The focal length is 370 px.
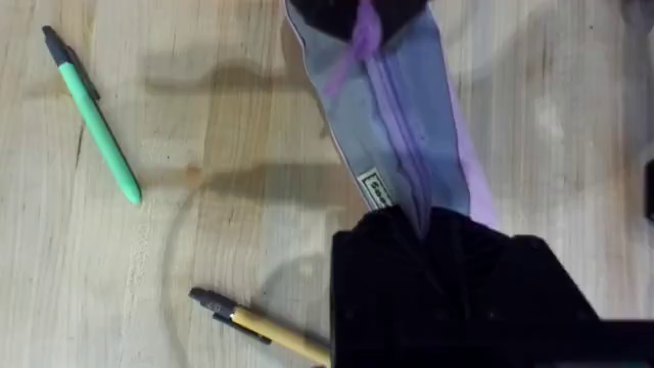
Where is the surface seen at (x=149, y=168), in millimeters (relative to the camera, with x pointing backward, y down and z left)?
(-268, -14, 125)

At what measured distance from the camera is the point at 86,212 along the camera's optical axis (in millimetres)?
265

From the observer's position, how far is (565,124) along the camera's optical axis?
0.270 meters

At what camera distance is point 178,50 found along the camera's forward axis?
0.275m

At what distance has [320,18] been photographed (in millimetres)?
173

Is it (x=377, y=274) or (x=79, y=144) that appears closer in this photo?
(x=377, y=274)

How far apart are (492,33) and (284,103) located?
0.163 m

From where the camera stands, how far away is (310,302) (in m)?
0.259

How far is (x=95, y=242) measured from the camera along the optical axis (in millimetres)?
263

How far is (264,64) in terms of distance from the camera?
274 millimetres

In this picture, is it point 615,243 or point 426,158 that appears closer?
point 426,158

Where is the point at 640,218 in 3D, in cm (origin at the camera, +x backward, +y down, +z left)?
(-26.4, 2.2, -22.4)

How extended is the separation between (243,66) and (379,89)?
0.137 m

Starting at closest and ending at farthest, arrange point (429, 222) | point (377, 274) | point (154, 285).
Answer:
point (377, 274) → point (429, 222) → point (154, 285)

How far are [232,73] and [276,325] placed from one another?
0.599ft

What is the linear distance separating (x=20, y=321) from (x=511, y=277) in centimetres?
31.1

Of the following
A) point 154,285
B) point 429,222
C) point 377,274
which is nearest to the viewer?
point 377,274

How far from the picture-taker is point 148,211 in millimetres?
265

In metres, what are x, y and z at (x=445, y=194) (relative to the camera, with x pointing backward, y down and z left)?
(-0.192, 0.004, -0.062)

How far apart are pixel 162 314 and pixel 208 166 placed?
108 millimetres

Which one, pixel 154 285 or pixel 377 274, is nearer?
pixel 377 274

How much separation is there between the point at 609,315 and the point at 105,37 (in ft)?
1.354

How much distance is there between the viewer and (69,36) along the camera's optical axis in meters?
0.276
